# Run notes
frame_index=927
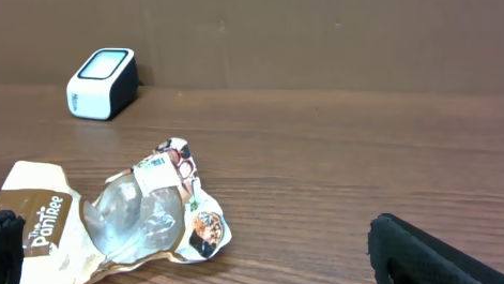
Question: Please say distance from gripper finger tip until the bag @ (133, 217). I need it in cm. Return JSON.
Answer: {"result_cm": 25.2}

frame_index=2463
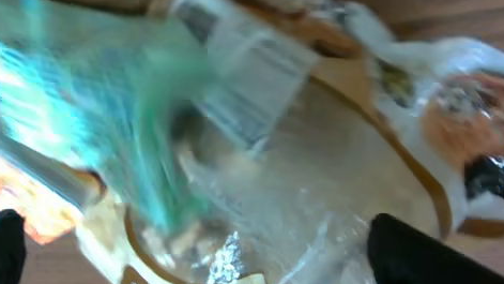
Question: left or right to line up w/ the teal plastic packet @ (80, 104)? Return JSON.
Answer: {"result": "left"}

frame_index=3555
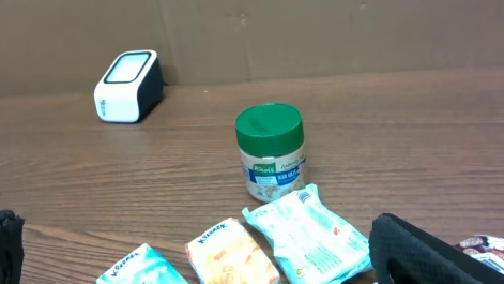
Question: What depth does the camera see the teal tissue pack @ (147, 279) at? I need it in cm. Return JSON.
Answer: {"result_cm": 26.6}

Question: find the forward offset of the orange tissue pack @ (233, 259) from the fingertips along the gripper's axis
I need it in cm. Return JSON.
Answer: {"result_cm": 12.3}

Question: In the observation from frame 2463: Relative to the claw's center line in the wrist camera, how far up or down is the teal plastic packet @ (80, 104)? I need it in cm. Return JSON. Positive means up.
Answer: {"up_cm": 1.5}

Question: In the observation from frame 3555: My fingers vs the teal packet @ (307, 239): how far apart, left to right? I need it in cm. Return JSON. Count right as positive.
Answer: {"right_cm": 8.0}

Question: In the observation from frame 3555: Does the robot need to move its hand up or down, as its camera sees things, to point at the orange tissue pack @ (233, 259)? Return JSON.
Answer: {"result": "down"}

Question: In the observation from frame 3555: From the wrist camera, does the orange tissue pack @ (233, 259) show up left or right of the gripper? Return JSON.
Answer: {"result": "right"}

